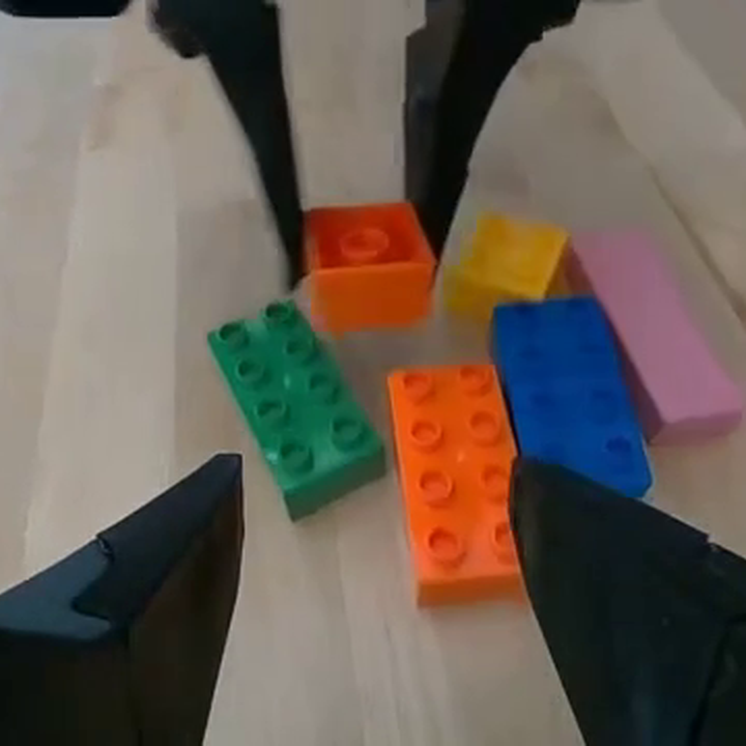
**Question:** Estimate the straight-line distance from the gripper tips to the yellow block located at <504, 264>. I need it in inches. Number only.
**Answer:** 5.2

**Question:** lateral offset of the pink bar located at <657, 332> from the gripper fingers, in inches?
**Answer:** right 3.7

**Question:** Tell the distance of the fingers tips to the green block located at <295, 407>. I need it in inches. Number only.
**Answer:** 3.5

